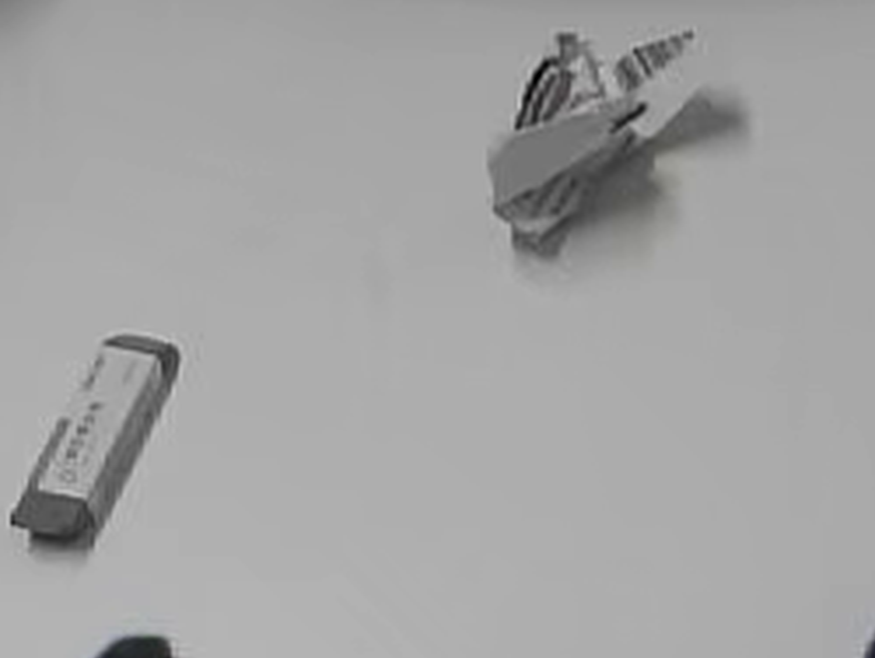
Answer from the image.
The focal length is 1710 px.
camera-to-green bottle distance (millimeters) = Not in view.
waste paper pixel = (x=586, y=134)
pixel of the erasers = (x=96, y=432)
